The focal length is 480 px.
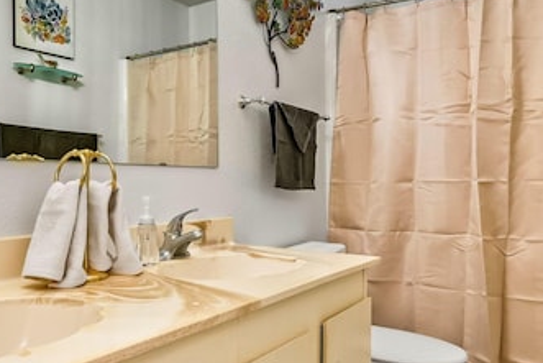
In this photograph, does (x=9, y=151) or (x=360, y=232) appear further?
(x=360, y=232)

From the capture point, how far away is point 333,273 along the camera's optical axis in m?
1.19

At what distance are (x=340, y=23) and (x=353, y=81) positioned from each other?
314mm

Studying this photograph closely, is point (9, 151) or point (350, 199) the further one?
point (350, 199)

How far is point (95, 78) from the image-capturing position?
1.24 m

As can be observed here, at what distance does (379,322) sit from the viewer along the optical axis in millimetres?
2344

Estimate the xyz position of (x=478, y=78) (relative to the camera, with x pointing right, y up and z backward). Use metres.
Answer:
(0.86, 0.44, -2.15)

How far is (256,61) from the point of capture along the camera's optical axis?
1894 millimetres

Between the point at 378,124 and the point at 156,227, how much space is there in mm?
1380

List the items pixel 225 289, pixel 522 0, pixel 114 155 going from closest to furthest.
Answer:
1. pixel 225 289
2. pixel 114 155
3. pixel 522 0

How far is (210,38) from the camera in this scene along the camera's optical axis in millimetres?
1633

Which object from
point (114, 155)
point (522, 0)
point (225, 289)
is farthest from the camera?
point (522, 0)

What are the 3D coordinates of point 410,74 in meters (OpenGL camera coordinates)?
(0.63, 0.49, -2.31)

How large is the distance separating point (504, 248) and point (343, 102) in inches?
37.7

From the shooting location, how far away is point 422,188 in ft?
7.37

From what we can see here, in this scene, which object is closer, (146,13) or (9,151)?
(9,151)

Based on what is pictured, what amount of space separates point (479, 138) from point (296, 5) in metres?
0.96

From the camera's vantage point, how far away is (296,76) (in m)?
2.19

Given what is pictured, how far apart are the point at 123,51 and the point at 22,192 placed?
50 cm

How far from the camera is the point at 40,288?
941 millimetres

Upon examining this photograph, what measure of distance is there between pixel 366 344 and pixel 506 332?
1.03 m

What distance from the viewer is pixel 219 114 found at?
66.4 inches

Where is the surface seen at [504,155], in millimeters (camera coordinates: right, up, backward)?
(945, 107, -2100)
